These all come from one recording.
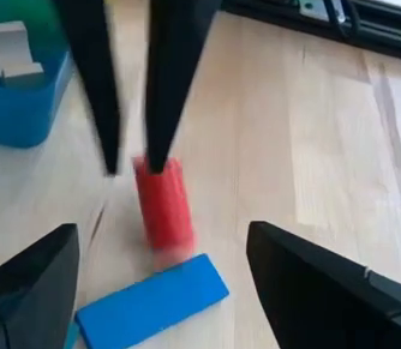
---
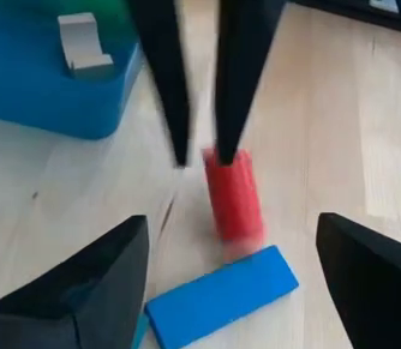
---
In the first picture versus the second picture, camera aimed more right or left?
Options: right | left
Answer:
right
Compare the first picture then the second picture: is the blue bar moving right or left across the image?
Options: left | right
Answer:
right
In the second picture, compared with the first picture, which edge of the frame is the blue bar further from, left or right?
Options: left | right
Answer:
left
